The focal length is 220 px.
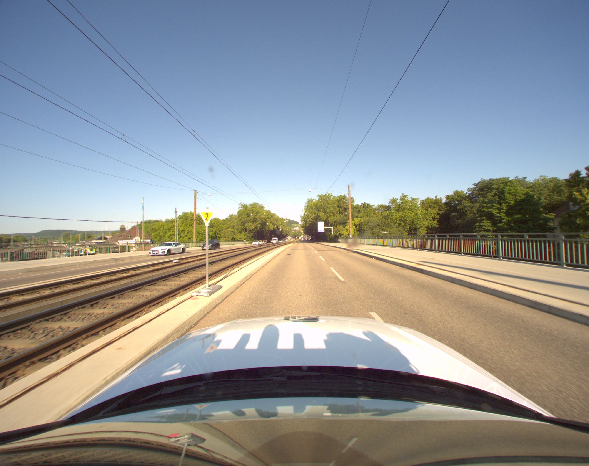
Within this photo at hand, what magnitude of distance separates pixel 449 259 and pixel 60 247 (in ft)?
93.8

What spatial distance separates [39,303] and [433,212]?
58.6 metres

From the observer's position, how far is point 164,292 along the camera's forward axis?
6006mm

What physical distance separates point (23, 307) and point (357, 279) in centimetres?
796

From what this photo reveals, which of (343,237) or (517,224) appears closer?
(517,224)

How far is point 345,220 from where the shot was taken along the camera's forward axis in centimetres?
5991

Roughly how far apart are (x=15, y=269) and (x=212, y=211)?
15888 mm

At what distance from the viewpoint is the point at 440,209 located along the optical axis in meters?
57.1

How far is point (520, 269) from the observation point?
7.36 m

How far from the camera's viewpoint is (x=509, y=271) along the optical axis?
717 cm

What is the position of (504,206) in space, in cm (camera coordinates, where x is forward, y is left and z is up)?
(3231, -3012, 368)

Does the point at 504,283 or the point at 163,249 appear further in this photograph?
the point at 163,249

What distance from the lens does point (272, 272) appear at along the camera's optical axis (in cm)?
891

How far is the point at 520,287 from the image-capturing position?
17.3ft

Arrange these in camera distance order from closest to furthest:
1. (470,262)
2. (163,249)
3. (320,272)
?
(320,272), (470,262), (163,249)

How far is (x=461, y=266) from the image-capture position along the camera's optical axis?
839 centimetres

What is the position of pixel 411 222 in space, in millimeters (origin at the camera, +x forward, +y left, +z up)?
(57501, -29522, 2349)

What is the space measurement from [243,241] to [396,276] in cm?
7328

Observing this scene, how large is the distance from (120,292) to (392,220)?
168 ft

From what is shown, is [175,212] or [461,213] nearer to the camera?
[461,213]

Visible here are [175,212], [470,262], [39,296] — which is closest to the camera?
[39,296]

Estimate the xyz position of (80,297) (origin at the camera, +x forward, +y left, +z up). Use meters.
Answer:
(5.33, 5.28, -1.57)

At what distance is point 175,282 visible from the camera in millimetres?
7239
